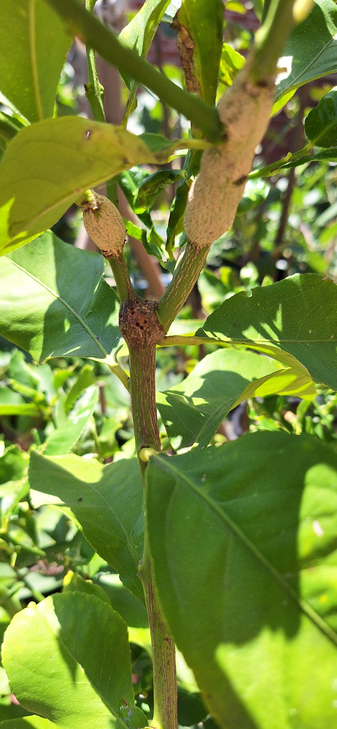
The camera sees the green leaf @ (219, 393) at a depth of 26 cm.
